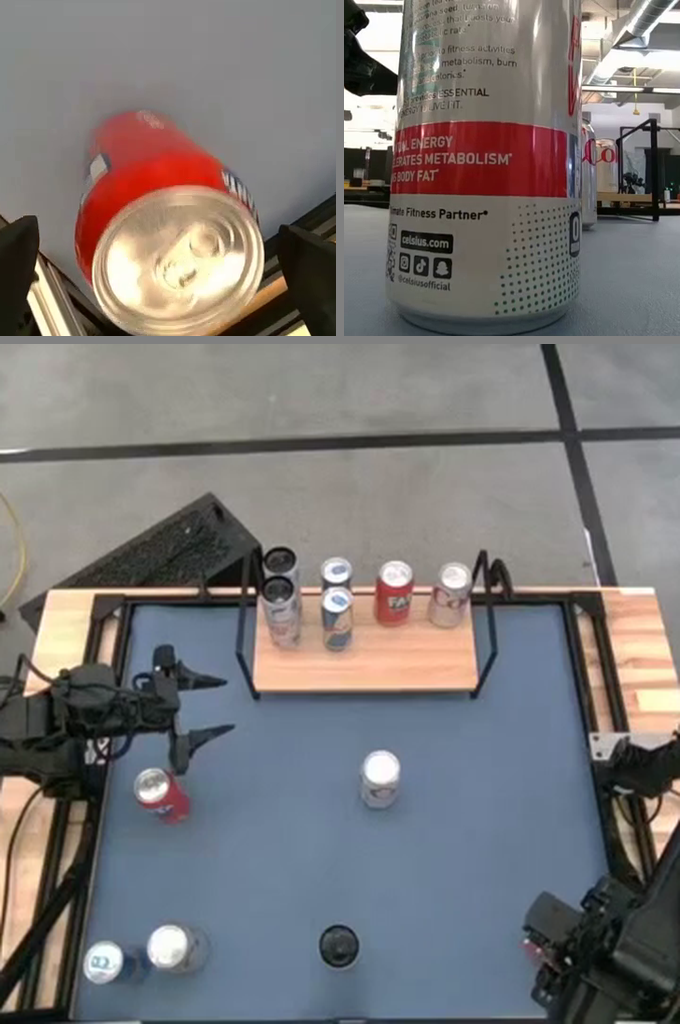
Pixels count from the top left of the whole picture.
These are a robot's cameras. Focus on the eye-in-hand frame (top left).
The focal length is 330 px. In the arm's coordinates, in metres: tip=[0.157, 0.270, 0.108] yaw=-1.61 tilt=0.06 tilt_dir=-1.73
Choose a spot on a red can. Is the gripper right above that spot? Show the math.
Red can: at (164, 237)
Going straight down, the gripper lands at: (163, 238)
Gap right in the image ≈ -0.001 m
Gap up in the image ≈ 0.005 m
Image right, in the arm's axes = (cos(yaw), sin(yaw)) = (cos(-1.61), sin(-1.61)) = (-0.039, -0.999)
Image up, in the arm's axes = (-sin(yaw), cos(yaw)) = (0.999, -0.039)
Move = gap right · image right + gap up · image up = -0.001 · (-0.039, -0.999) + 0.005 · (0.999, -0.039) = (0.005, 0.001) m
Target = tip + move = (0.157, 0.270) + (0.005, 0.001) = (0.162, 0.271) m
Distance to move = √(0.005² + 0.001²) = 0.005 m
Lined up (within 0.02 m)? 0.005 < 0.02, so yes
